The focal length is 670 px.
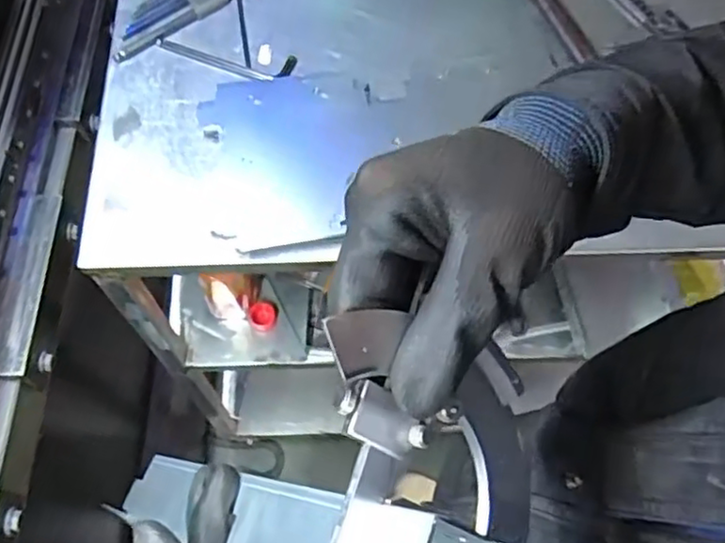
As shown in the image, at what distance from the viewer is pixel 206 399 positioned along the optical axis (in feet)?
3.850

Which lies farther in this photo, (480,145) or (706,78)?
(706,78)

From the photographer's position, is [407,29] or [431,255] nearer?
[431,255]

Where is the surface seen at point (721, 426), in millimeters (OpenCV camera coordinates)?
(140, 60, 274)

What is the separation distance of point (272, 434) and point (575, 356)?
2.409 ft

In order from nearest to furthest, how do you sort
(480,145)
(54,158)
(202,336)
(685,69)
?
(480,145), (685,69), (54,158), (202,336)

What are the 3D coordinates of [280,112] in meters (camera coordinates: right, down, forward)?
(-0.087, -0.167, 0.690)

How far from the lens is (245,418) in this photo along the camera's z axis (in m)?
1.443

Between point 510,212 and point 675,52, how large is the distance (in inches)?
6.40

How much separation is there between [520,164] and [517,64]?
0.538m

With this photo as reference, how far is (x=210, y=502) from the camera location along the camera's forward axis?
0.336 metres

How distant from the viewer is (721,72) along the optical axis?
1.131ft

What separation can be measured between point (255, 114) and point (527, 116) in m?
0.472

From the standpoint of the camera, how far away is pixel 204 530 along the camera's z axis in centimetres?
33.0

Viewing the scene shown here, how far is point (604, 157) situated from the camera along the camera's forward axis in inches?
10.44

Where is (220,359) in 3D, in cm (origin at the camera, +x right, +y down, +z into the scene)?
(-20.9, 12.8, 96.1)

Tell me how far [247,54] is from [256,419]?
909 mm

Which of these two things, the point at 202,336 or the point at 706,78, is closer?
the point at 706,78

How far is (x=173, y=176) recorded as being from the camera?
0.683 m

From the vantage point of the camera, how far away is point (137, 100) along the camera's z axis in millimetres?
721

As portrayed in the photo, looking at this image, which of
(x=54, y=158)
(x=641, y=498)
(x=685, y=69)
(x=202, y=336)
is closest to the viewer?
(x=641, y=498)

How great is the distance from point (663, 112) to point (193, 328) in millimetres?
801

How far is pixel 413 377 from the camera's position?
23.5 centimetres
